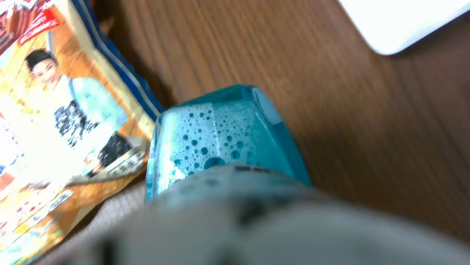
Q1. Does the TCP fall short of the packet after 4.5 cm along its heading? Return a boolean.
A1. true

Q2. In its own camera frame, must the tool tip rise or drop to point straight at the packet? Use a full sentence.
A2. Aiming the end effector at the packet requires, in the camera image, a move up.

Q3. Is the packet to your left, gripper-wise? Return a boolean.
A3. true

